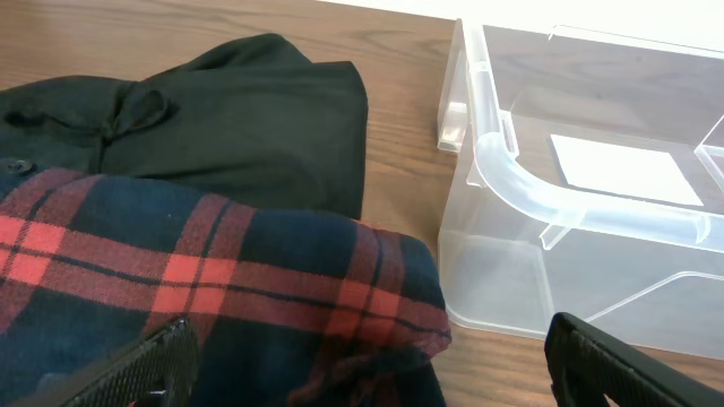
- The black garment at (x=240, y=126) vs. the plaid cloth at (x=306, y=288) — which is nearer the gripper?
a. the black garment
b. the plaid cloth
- b
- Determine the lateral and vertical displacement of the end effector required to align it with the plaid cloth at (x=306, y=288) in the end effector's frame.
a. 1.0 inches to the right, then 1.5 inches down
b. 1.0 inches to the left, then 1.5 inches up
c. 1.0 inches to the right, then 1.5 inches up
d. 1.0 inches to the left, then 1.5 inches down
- d
